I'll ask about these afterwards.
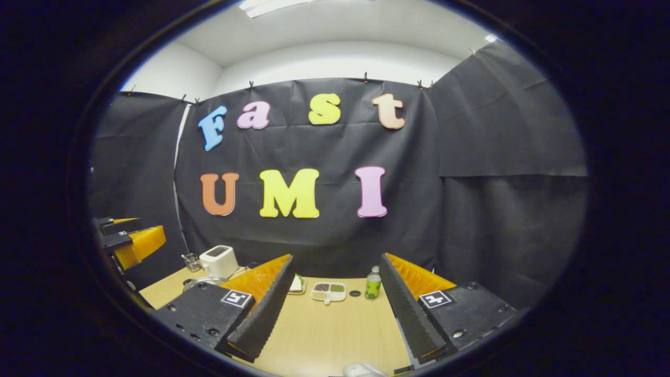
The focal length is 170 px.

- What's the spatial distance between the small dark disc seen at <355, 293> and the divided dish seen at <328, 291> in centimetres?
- The distance is about 12.2 centimetres.
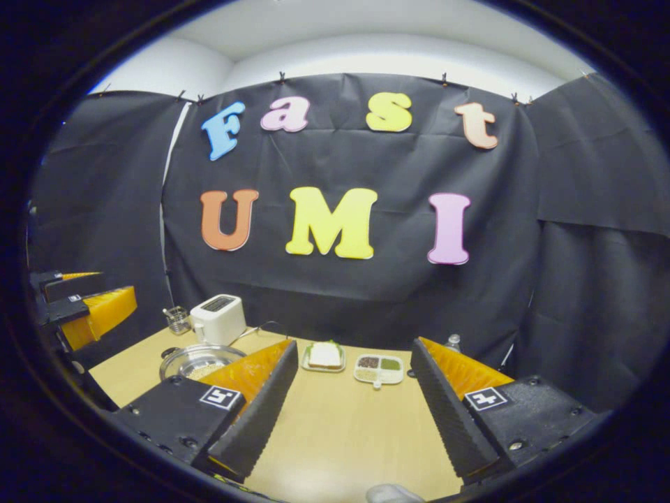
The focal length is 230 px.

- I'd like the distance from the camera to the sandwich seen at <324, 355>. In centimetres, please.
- Around 66.4 centimetres.
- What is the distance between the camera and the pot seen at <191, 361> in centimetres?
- About 48.2 centimetres.
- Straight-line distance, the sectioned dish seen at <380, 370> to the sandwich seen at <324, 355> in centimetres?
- Close to 19.0 centimetres.
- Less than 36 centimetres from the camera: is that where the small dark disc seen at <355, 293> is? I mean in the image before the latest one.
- No
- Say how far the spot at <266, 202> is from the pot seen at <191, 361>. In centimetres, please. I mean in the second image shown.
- I get 74.3 centimetres.
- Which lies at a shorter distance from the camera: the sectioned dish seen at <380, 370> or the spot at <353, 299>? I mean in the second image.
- The sectioned dish seen at <380, 370>.
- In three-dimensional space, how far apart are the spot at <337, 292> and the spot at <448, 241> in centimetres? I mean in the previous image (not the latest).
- It's about 68.3 centimetres.
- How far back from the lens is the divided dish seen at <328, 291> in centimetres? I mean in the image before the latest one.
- Depth: 65.8 centimetres.
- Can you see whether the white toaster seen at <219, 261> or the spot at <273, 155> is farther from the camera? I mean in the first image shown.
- That would be the spot at <273, 155>.
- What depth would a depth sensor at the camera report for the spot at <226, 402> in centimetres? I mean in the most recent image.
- I'd say 6.1 centimetres.
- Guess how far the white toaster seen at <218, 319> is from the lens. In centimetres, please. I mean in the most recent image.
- Close to 66.6 centimetres.
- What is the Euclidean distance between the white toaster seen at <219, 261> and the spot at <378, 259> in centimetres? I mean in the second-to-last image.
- Roughly 89.3 centimetres.
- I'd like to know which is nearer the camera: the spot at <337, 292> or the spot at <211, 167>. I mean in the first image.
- Looks like the spot at <337, 292>.
